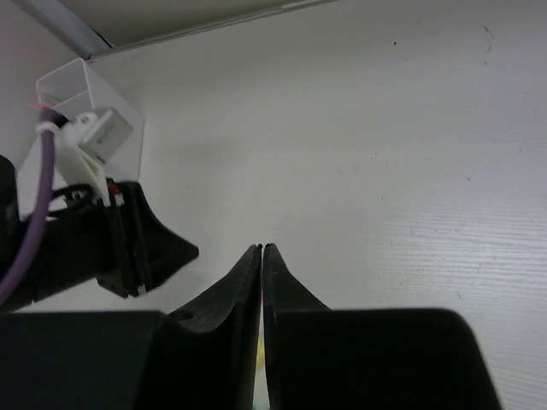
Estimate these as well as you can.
Q: distance between the surface at (339,163) and the surface at (13,206)?
32.0 cm

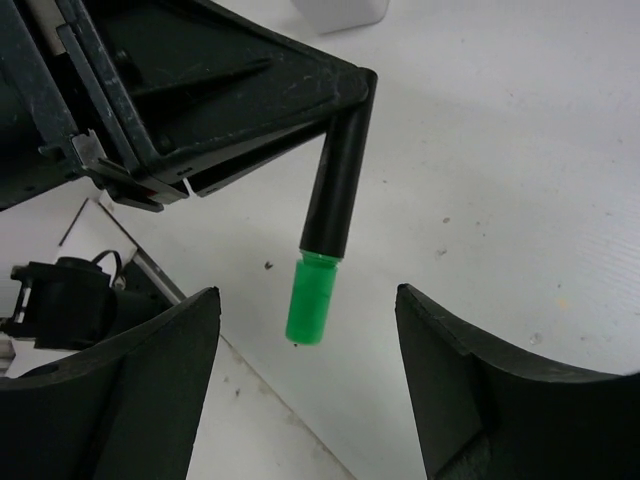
Q: distance between the surface at (249,274) and the surface at (347,345)?
13.7 cm

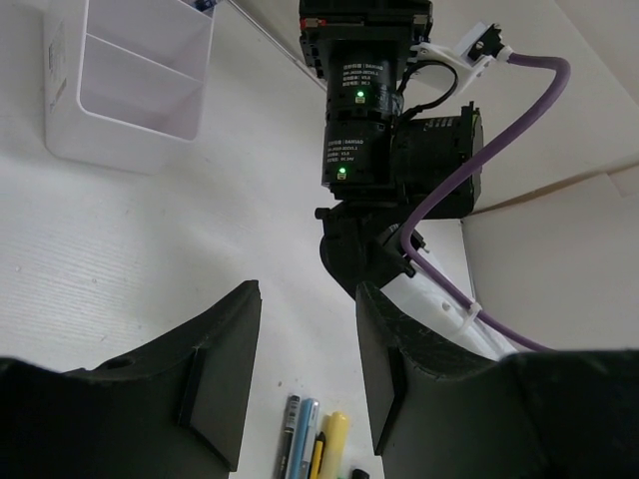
Q: distance between the surface at (507,274) and the surface at (148,84)?
91.1 cm

